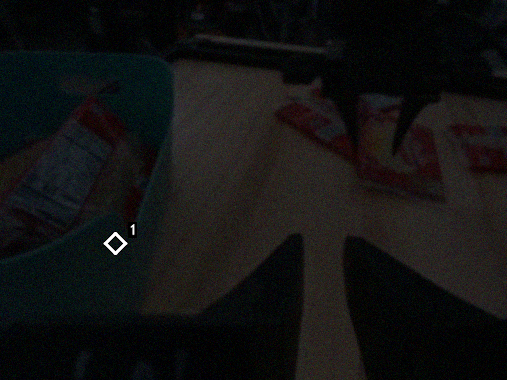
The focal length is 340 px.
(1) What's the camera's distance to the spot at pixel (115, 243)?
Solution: about 0.188 m
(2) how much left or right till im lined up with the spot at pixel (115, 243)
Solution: left by 0.111 m
